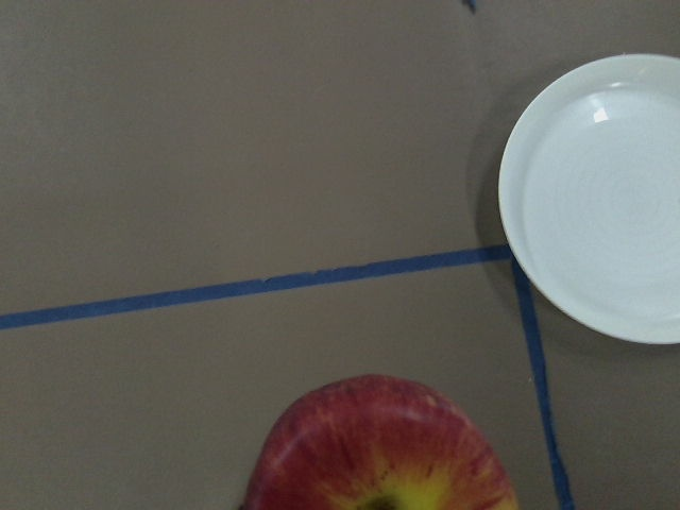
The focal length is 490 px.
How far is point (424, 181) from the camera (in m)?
0.333
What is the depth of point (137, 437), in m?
0.326
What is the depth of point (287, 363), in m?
0.326
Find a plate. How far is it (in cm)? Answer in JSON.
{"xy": [589, 181], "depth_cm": 32.1}
